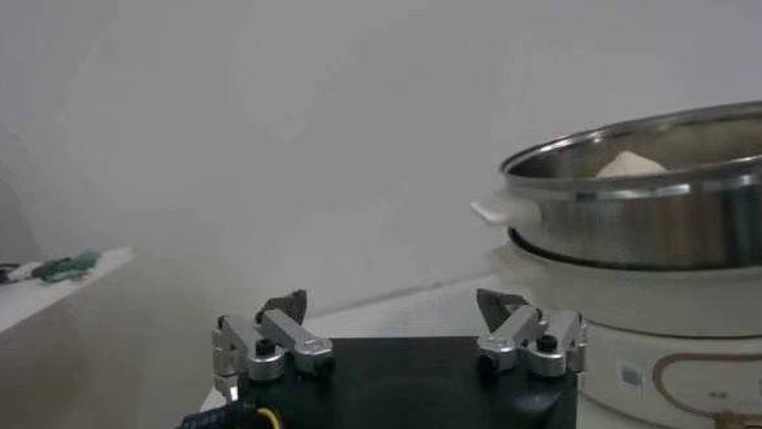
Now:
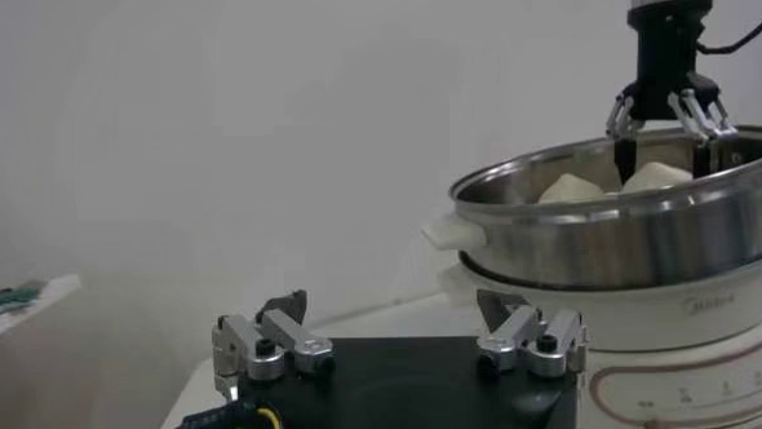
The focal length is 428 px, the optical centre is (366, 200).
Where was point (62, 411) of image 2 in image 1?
[117, 376]
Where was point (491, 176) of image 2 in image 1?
[545, 153]
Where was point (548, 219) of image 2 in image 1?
[607, 194]
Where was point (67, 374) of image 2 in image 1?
[121, 342]
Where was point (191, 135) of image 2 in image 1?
[236, 113]
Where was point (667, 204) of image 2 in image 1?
[747, 178]
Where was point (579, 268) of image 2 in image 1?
[644, 246]
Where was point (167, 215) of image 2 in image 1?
[213, 192]
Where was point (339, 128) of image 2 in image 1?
[382, 106]
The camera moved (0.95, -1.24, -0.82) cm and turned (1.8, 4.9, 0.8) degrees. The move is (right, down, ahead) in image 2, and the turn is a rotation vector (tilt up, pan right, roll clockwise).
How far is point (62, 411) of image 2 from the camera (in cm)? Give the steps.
Match in image 1: (117, 376)
Lens distortion: small
Without the rotation = (117, 376) rotated by (-1.8, -4.9, -0.8) degrees = (64, 406)
Parallax in y = 406 - 411 = -5 px, too small to triangulate
Depth ≈ 75.7 cm
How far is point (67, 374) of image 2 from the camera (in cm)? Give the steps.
Match in image 1: (121, 342)
Lens distortion: small
Without the rotation = (121, 342) rotated by (-1.8, -4.9, -0.8) degrees = (69, 369)
Parallax in y = 369 - 374 = -5 px, too small to triangulate
Depth ≈ 74.5 cm
